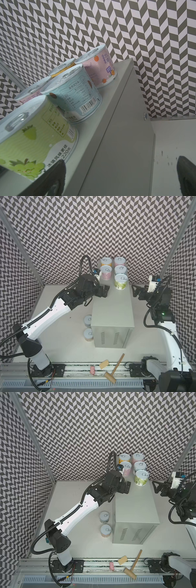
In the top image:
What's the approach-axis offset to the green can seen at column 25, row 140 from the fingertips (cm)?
1.1 cm
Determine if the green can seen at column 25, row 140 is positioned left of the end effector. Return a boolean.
true
